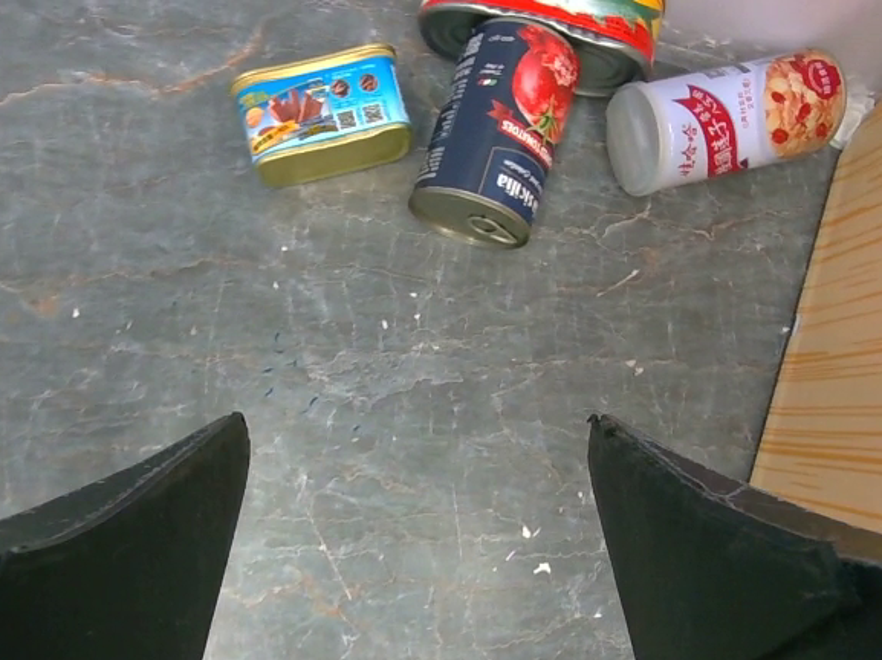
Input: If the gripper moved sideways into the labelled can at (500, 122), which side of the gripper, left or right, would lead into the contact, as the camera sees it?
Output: right
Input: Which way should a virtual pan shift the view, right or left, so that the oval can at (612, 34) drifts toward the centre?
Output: right
